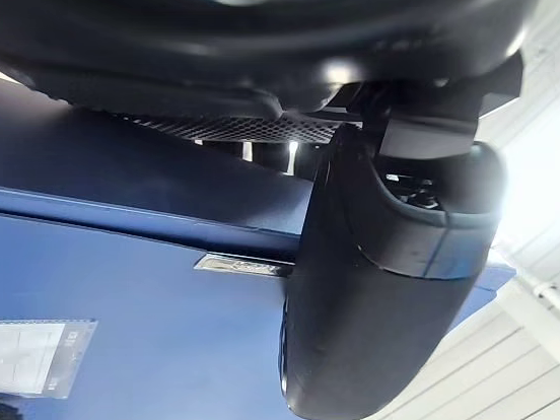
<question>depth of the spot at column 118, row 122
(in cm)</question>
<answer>9.4 centimeters</answer>
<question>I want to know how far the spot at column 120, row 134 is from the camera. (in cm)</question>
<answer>9.0 centimeters</answer>
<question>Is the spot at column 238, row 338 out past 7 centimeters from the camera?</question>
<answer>yes</answer>
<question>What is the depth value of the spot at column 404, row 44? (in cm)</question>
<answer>4.5 centimeters</answer>
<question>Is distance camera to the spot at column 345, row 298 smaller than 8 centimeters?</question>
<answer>yes</answer>
